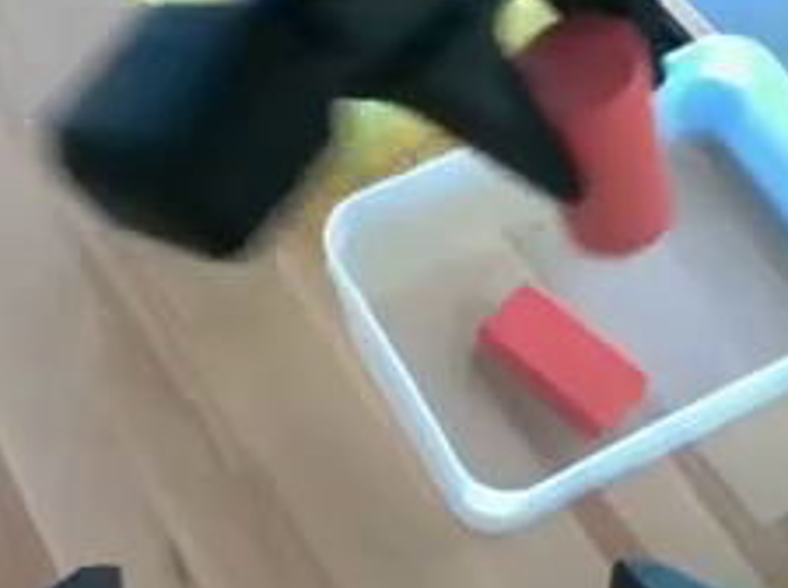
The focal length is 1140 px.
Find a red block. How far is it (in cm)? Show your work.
Position in the image: (572, 365)
Edge pixels: (501, 304), (625, 413)
Size in pixels = sqrt((625 - 501)^2 + (413 - 304)^2) = 165 px
Real size: about 6.2 cm
Distance = focal length * real size / size in pixels = 1140 * 6.2 / 165 = 42.8 cm
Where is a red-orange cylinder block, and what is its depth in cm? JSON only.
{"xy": [586, 61], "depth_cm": 27.6}
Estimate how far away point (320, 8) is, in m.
0.211
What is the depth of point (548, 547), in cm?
42.4
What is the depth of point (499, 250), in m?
0.475
